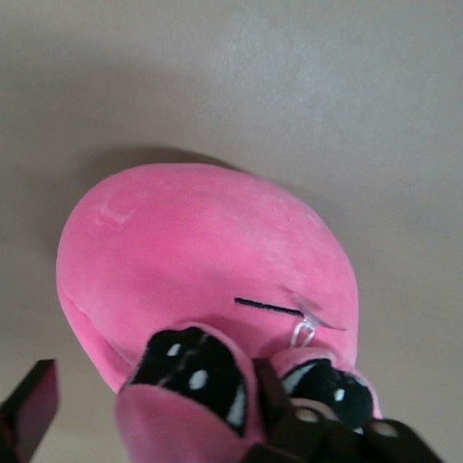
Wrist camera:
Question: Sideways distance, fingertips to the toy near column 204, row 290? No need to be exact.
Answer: It's 2 centimetres right.

